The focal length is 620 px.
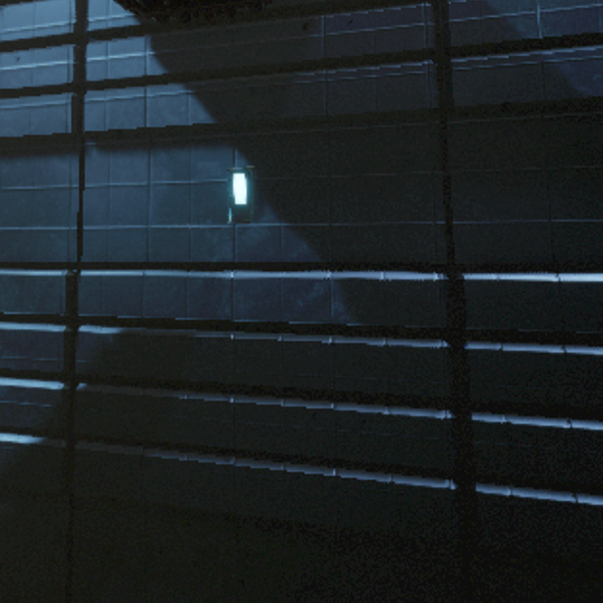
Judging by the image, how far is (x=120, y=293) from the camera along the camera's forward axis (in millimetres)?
10040

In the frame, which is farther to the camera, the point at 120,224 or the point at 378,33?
the point at 120,224

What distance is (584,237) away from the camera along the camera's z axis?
944 centimetres

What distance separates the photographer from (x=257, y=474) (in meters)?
9.93

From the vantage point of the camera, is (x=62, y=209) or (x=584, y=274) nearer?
(x=584, y=274)

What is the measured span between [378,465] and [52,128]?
752 cm

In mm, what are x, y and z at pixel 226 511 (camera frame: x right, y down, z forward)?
(-1233, 3060, 10009)

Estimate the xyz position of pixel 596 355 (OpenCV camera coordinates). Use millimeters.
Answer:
(3717, 567, 9310)

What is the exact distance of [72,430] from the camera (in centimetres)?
1052

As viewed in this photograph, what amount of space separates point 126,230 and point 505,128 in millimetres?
6124

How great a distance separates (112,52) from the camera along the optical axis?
9847 mm

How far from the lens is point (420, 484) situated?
31.7ft

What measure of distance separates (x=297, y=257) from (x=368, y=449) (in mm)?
2904

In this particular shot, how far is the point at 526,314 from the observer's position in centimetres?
937

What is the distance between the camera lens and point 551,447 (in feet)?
31.0

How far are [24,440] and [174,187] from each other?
197 inches

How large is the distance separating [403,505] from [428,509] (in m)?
0.32

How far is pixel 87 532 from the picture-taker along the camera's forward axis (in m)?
10.5

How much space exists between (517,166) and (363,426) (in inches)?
171

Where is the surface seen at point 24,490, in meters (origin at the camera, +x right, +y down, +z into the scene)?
(-4.79, 3.20, 10.64)
